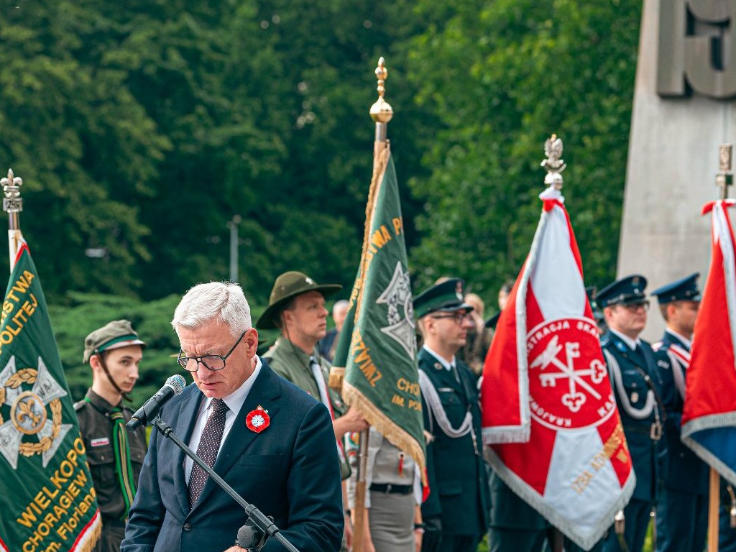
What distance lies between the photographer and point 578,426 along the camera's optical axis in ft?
55.6

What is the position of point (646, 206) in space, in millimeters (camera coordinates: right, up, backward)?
(3340, 832, -40147)

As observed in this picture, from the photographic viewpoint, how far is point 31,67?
2291 inches

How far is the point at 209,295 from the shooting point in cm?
911

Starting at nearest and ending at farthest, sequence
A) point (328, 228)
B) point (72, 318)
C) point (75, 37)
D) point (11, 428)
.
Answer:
1. point (11, 428)
2. point (72, 318)
3. point (75, 37)
4. point (328, 228)

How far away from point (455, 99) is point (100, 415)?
173 feet

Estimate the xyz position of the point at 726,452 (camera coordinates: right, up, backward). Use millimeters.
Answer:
(2046, -1008, -19104)

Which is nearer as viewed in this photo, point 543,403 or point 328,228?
point 543,403

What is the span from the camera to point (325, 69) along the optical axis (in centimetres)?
7975

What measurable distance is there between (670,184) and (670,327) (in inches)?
785

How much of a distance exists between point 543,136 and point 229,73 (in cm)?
1543

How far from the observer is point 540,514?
17.1 meters

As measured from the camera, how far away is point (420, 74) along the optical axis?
2730 inches

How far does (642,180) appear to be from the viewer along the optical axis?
40.2 m

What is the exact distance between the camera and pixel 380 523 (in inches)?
601

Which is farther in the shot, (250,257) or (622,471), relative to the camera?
(250,257)

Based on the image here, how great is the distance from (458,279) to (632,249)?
79.7ft

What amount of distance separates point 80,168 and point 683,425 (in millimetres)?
42707

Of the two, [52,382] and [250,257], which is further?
[250,257]

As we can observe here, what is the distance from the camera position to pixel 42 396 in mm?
14262

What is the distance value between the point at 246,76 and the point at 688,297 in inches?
2237

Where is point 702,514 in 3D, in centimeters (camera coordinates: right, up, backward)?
(197, -140, -1968)

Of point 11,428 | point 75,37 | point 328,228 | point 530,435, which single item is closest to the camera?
point 11,428
